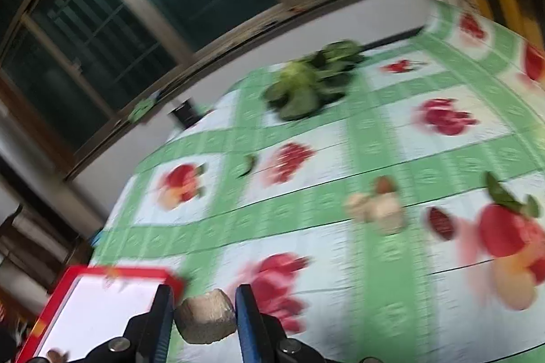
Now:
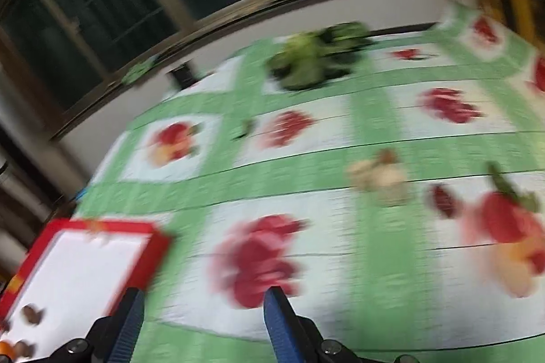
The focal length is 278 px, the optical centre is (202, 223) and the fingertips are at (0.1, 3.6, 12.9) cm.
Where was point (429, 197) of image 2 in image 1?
[427, 220]
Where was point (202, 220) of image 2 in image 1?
[212, 262]
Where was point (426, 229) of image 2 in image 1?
[424, 254]
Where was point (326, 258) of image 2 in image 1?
[328, 293]
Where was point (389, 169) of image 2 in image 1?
[387, 197]
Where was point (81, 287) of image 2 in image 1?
[103, 331]
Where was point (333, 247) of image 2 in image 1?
[335, 282]
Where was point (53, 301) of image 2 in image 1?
[75, 345]
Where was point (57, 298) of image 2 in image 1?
[79, 342]
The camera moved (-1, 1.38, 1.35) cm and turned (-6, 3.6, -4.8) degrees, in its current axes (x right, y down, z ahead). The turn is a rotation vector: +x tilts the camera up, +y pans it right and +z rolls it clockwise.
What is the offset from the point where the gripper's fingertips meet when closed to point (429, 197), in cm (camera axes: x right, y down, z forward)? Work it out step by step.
In image 1: (427, 220)
Lens distortion: too large to triangulate
Depth by eye: about 15.2 cm
Right of the camera: about 16.7 cm
Down from the camera: about -1.9 cm
From the fingertips = (right, down, depth) - fingertips = (16.7, -1.9, 15.2) - (0.1, 3.6, 12.9) = (16.6, -5.5, 2.3) cm
Between the fingers? no
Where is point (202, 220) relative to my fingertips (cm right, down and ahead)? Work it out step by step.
In image 1: (212, 262)
Lens distortion: small
Corrected for the turn = (212, 262) rotated by (6, -3.6, 4.8) degrees = (192, 233)
Shift in y = 233 - 220 = 13 px
Pixels from centre = 233 - 223 = 10 px
Depth = (focal length * move down - pixels from centre * move ahead) / shift = (278 * 1.38 - 10 * 1.35) / 13 = (383.64 - 13.5) / 13 = 370.14 / 13 = 28.5 cm
Right of the camera = (x - centre x) * depth / focal length = (202 - 202) * 28.5 / 278 = 0.0 cm
Down from the camera = (y - centre y) * depth / focal length = (220 - 223) * 28.5 / 278 = -0.3 cm
From the fingertips = (right, down, depth) - fingertips = (0.0, -0.3, 28.5) - (0.1, 3.6, 12.9) = (-0.1, -3.9, 15.6) cm
Between the fingers? no
